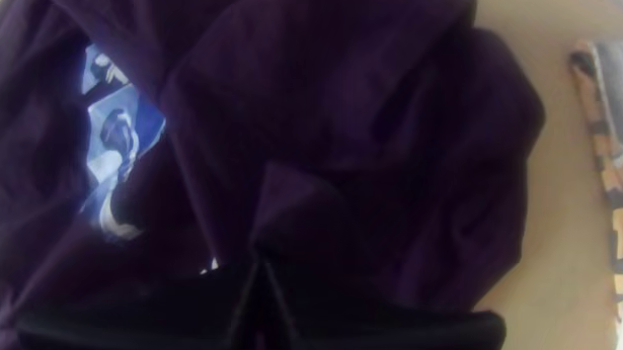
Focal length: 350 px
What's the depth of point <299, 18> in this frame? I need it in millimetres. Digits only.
192
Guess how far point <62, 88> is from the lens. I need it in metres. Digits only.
0.233
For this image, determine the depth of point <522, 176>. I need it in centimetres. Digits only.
19.5
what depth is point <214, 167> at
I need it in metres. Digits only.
0.180
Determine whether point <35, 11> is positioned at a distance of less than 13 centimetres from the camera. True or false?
false
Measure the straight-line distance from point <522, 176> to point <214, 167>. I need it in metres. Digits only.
0.189
